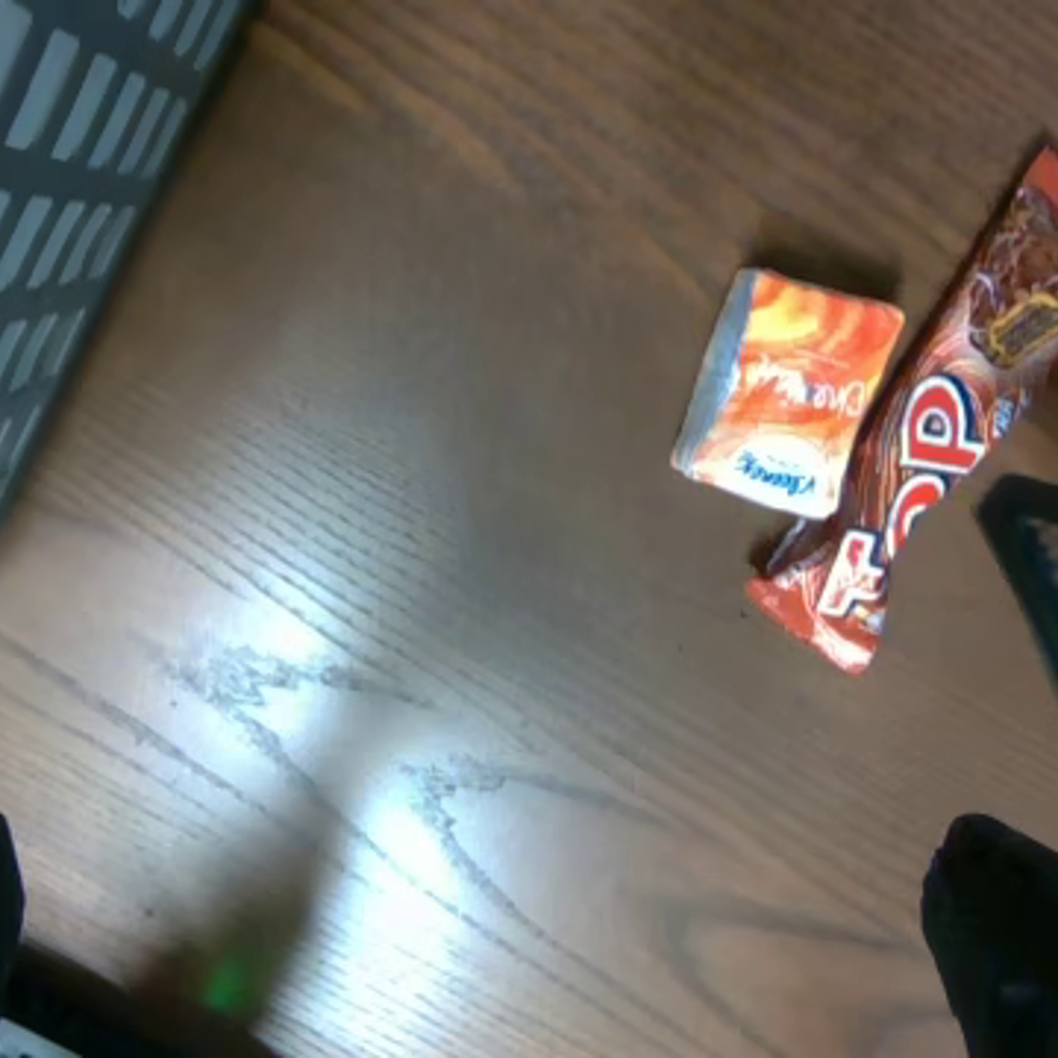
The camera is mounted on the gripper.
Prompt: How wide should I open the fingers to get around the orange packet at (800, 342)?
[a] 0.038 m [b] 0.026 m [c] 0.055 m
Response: [c]

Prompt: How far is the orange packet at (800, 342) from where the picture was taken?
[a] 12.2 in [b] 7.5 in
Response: [a]

